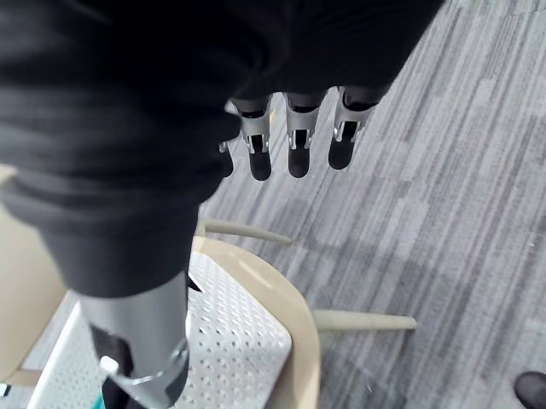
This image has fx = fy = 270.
[INFO] depth at the spot at pixel (411, 46): 0.072m.
[INFO] the spot at pixel (432, 76) camera depth: 0.652m.
[INFO] the spot at pixel (236, 66)/the spot at pixel (530, 332) closer to camera: The spot at pixel (236, 66).
[INFO] lens-to-spot at pixel (415, 161) distance: 0.604m.
[INFO] depth of the spot at pixel (138, 254): 0.062m.
[INFO] the spot at pixel (342, 263) to the spot at pixel (415, 161) straight line: 0.281m.
[INFO] distance from camera to the spot at pixel (342, 263): 0.626m.
